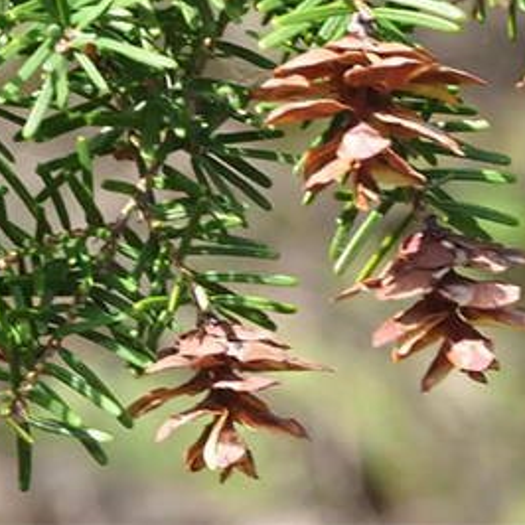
For this image, determine the depth of the small pine cone at (366, 109).
Answer: 7.8 inches
please estimate depth for point (362, 58)
Answer: 7.7 inches
Please tell me the depth of point (28, 310) as seen from the camera.
Answer: 8.1 inches
At what distance from the camera does point (139, 107) appear?
Answer: 8.2 inches
How far is point (113, 12) from me, looking through this camera?
Answer: 8.0 inches
Between the small pine cone at (366, 109) and point (362, 58), what's the distance?
Answer: 0.2 inches
